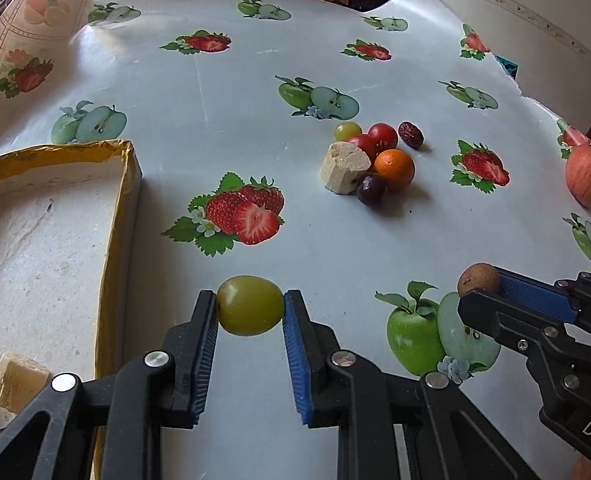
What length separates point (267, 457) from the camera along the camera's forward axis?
133mm

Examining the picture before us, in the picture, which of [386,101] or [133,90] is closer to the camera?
[133,90]

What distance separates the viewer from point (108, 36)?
311 mm

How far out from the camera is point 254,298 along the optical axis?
0.112m

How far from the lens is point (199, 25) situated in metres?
0.358

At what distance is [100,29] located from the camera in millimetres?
315

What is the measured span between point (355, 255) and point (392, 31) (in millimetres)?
510

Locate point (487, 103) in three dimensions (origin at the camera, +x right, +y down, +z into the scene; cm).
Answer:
(29.3, -19.1, 36.4)

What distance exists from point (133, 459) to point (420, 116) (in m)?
0.385

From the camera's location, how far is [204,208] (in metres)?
0.229

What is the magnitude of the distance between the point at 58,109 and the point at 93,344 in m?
0.277

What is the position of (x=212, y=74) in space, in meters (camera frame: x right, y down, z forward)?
(-0.089, -0.187, 0.306)

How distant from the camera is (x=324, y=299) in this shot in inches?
7.64

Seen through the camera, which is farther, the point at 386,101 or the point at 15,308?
the point at 386,101

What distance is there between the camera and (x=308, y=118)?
0.297 m

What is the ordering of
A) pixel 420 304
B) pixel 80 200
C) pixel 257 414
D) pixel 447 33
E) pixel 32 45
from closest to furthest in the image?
pixel 257 414, pixel 420 304, pixel 80 200, pixel 32 45, pixel 447 33

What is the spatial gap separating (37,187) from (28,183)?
0.012 meters

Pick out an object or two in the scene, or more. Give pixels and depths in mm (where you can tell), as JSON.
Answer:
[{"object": "fruit-print tablecloth", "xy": [264, 65], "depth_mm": 333}, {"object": "peach-coloured apple", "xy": [586, 174]}, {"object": "green grape", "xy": [249, 305], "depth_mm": 110}, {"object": "yellow-rimmed white tray", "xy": [10, 242], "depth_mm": 180}]
